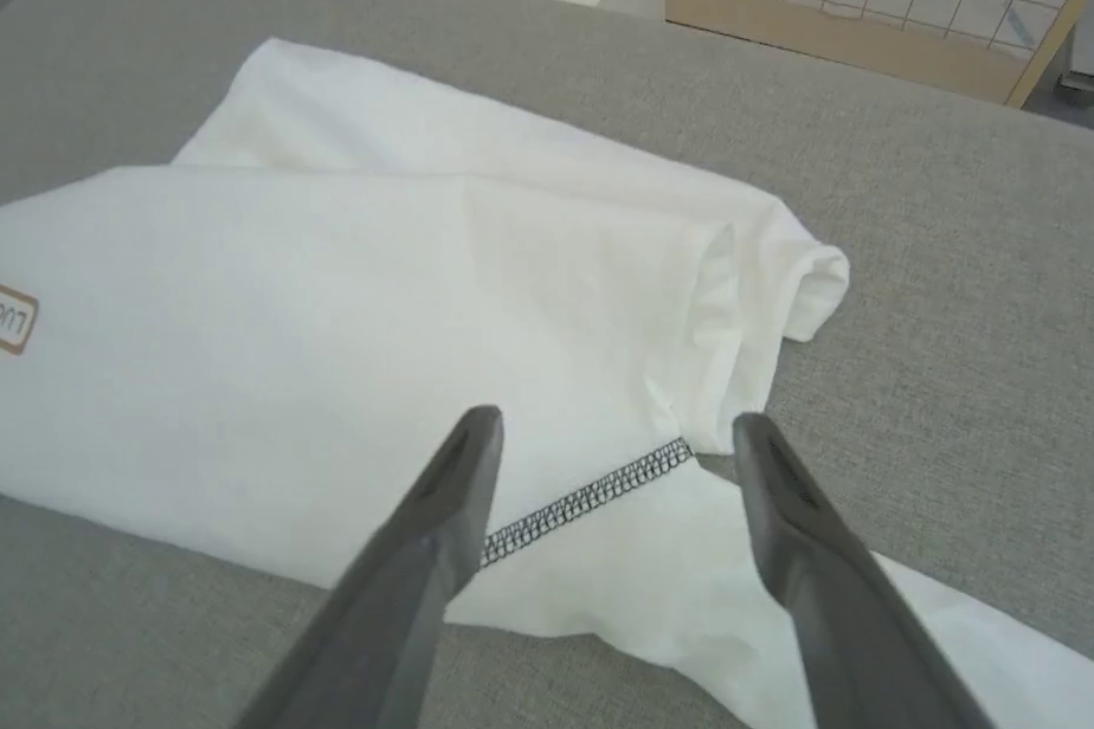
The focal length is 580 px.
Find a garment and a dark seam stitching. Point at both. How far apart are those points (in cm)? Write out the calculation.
Garment: at (193, 346), depth ≈ 18.6 cm
Dark seam stitching: at (656, 464), depth ≈ 16.8 cm
Offset across the image ≈ 15.3 cm
Depth offset = 18.6 - 16.8 = 1.8 cm
Total distance = √(offset across the image² + depth offset²) = √(15.3² + 1.8²) = 15.4 cm
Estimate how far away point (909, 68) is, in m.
0.71
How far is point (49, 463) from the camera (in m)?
0.19
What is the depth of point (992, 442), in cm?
17.9
